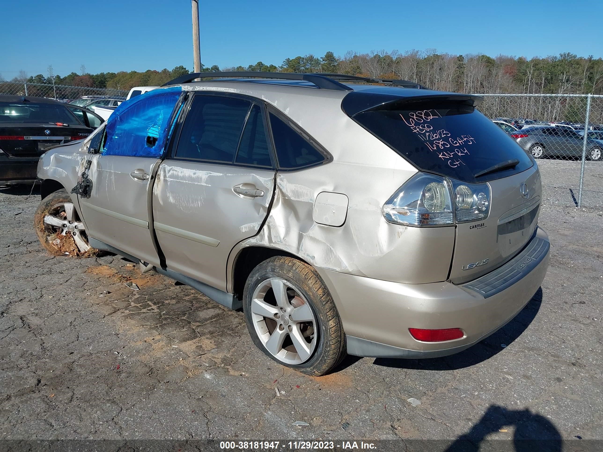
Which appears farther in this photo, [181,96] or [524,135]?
[524,135]

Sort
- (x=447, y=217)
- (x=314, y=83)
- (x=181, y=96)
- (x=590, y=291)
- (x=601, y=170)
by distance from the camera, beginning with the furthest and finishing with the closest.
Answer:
(x=601, y=170) → (x=590, y=291) → (x=181, y=96) → (x=314, y=83) → (x=447, y=217)

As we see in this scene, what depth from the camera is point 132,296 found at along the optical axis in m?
4.13

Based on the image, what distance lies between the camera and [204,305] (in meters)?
3.98

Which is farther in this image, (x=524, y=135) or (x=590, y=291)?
(x=524, y=135)

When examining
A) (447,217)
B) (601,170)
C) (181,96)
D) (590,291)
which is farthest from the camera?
(601,170)

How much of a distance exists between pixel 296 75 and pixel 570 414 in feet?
8.49

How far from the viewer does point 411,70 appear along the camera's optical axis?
49375mm

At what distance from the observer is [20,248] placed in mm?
5305

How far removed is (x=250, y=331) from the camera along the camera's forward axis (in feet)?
10.4

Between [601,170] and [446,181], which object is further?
[601,170]

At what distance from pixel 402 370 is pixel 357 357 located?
1.06 feet

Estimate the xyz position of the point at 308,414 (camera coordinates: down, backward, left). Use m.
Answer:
(1.03, -2.61, -0.04)

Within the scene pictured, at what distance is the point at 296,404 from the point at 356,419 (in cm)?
35

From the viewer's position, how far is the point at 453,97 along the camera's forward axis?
9.59 ft

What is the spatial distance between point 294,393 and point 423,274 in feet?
3.55

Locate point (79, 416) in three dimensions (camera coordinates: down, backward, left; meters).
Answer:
(1.02, -2.54, 1.18)

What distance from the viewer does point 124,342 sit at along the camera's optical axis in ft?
10.9

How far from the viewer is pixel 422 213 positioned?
7.64 ft

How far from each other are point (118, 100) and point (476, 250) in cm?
2192

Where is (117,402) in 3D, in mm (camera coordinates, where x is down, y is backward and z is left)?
(991, -2664, 1033)

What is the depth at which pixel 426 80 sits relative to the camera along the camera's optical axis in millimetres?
48656

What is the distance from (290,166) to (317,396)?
135cm
